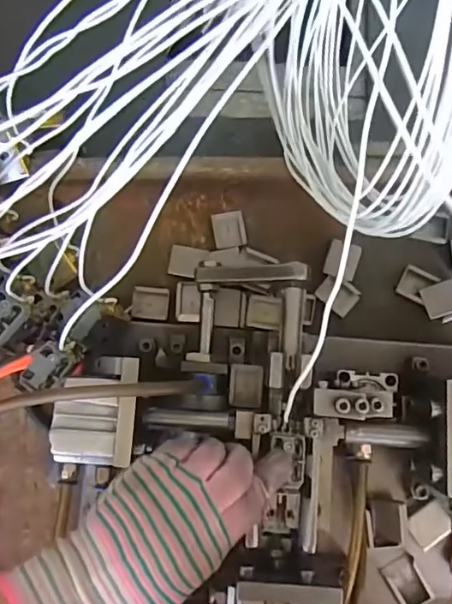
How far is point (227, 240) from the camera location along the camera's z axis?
0.457 metres

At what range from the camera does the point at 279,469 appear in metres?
0.345

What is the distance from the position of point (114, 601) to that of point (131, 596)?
0.46 inches

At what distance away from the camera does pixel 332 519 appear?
0.412 meters

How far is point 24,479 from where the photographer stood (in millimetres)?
439

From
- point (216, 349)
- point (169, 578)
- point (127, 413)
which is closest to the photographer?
point (169, 578)

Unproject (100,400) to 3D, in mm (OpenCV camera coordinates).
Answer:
(-84, 66, 356)

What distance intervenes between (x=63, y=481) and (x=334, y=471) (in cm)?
20.3

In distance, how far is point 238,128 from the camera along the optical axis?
48.8 cm

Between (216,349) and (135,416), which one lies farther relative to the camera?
(216,349)

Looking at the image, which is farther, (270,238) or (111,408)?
(270,238)

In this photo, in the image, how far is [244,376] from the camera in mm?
420

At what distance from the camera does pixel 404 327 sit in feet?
1.462

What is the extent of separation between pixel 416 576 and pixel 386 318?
0.199 m

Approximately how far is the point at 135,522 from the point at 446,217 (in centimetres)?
34.3

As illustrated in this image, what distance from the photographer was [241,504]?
32.4 centimetres

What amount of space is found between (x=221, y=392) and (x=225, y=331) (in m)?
0.058

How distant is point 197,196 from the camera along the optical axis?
0.466m

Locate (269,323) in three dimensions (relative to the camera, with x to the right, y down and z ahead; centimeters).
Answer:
(3.5, 1.7, 43.1)

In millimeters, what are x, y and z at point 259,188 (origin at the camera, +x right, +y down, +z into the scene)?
(29, -99, 463)

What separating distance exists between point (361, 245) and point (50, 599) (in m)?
0.336

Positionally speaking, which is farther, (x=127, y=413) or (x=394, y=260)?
(x=394, y=260)

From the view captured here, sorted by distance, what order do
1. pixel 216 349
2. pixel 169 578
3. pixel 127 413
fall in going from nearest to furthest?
pixel 169 578 < pixel 127 413 < pixel 216 349
